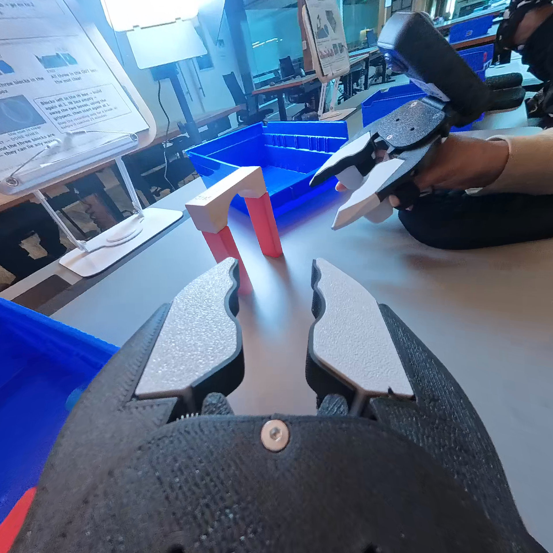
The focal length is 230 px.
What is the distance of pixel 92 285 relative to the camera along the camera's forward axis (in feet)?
1.245

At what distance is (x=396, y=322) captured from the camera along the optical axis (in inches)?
3.33

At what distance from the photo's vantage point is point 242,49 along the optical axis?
16.104ft

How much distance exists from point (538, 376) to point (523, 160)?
0.222 metres

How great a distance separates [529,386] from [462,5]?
7.175 m

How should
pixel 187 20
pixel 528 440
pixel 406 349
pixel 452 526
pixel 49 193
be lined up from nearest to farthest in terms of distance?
pixel 452 526 → pixel 406 349 → pixel 528 440 → pixel 187 20 → pixel 49 193

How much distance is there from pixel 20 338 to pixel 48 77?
0.383 meters

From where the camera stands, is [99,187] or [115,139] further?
[99,187]

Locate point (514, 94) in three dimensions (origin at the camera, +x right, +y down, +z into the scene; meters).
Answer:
(0.698, -0.534, 0.680)

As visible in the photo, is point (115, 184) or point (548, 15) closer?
point (548, 15)

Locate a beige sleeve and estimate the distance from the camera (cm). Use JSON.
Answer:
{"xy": [526, 161], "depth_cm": 24.4}

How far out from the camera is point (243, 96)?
3.436 metres

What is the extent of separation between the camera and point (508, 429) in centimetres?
14.6

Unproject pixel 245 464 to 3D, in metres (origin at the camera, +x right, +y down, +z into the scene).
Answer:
(-0.006, 0.037, 0.045)

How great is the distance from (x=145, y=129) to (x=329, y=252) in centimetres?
43.0

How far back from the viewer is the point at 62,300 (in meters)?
0.366

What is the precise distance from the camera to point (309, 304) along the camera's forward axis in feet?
0.834

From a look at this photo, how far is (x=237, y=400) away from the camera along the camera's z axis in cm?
19.5
